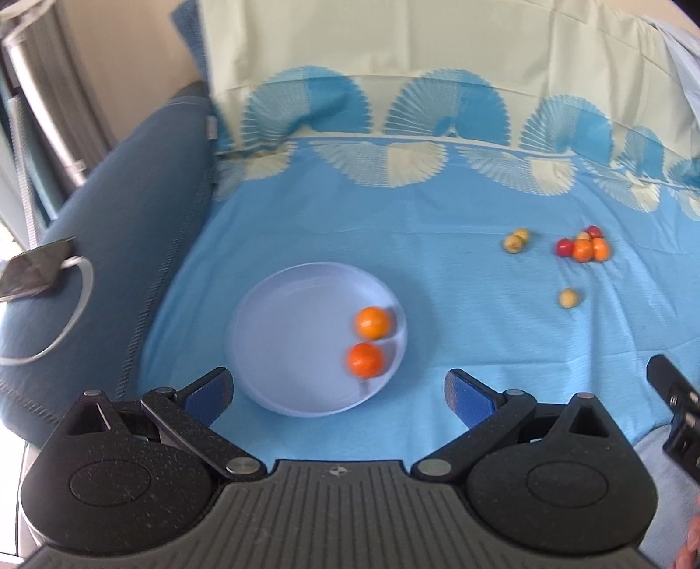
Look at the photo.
A string stretched from the pale blue plate @ x=280, y=350 to the dark blue armrest @ x=109, y=244 would measure 24.5 cm.
A string stretched from the single yellow fruit @ x=568, y=298 to pixel x=338, y=38 would measure 56.4 cm.
A string stretched from the blue patterned cloth @ x=437, y=272 to pixel x=283, y=131 would measure 39.7 cm.
A string stretched from pixel x=492, y=307 to pixel x=578, y=398 would measure 31.5 cm.
A string stretched from pixel x=337, y=294 to pixel x=595, y=454 would measure 34.8 cm.
The z-distance from the camera to the pale blue plate @ x=280, y=350 is 35.6 cm.
